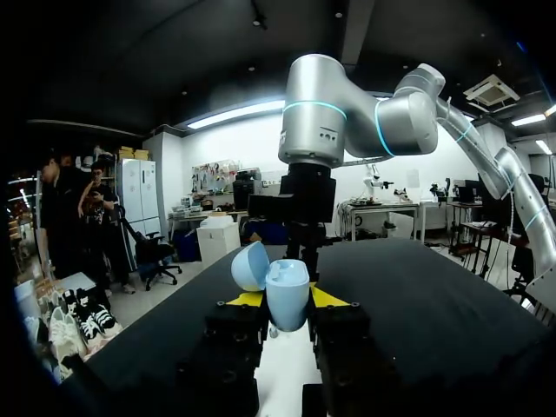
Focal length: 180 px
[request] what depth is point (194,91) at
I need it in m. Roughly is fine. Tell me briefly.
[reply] I'd estimate 2.6 metres.
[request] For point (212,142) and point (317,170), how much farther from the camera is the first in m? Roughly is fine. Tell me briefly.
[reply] Something like 3.0 metres.
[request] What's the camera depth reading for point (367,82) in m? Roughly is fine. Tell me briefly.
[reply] Looks like 2.3 metres.
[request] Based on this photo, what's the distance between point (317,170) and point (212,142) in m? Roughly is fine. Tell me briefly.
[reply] I'd say 3.7 metres.
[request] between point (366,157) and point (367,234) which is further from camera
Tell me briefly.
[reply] Point (367,234) is the farther one.
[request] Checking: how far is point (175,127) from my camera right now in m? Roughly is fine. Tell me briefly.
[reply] 2.9 metres.
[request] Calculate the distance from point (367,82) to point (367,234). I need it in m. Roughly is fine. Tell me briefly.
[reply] approx 2.6 metres
